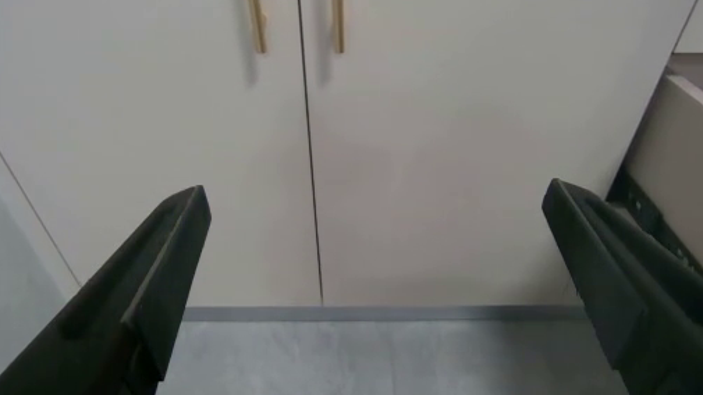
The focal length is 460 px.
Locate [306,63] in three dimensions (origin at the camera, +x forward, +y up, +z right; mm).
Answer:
(475, 139, -47)

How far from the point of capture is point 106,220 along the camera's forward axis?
58.9cm

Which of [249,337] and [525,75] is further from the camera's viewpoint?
[249,337]

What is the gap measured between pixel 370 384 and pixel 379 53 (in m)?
0.52

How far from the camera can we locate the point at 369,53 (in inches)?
18.61

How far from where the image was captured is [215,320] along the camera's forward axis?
799 millimetres

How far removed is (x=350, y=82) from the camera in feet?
1.61

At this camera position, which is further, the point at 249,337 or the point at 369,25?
the point at 249,337

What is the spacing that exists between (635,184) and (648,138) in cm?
6.0

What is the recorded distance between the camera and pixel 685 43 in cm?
48.2

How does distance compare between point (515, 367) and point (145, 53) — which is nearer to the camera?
point (145, 53)

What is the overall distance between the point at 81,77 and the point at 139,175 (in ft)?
0.42

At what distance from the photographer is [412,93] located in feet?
1.65

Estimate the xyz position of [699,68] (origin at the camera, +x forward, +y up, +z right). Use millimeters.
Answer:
(535, 150, 407)

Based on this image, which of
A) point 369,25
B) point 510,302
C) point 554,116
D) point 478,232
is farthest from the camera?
point 510,302

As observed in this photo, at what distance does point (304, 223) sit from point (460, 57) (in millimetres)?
284

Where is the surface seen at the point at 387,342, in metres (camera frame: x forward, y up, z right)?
(0.775, -0.252, 0.062)

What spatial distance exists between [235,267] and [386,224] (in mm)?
229

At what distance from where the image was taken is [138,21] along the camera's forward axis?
0.44m

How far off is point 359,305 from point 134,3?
51.1cm

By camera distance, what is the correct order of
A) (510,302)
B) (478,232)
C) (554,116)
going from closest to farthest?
(554,116)
(478,232)
(510,302)

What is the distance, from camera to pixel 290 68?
18.82 inches

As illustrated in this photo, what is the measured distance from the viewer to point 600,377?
731 mm
